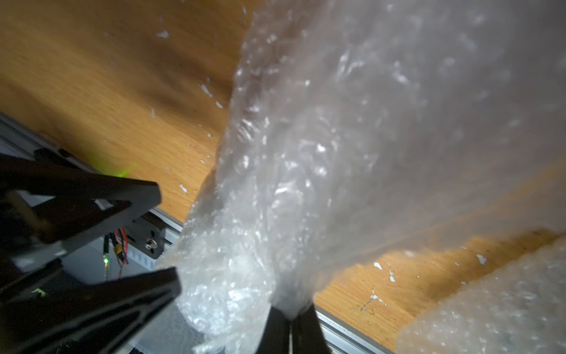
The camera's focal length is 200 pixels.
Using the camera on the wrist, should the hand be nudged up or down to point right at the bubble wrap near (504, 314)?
Down.
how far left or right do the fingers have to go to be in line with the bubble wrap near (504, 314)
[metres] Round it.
0.13 m to the right.
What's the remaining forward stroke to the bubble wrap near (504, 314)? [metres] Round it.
Around 0.01 m.
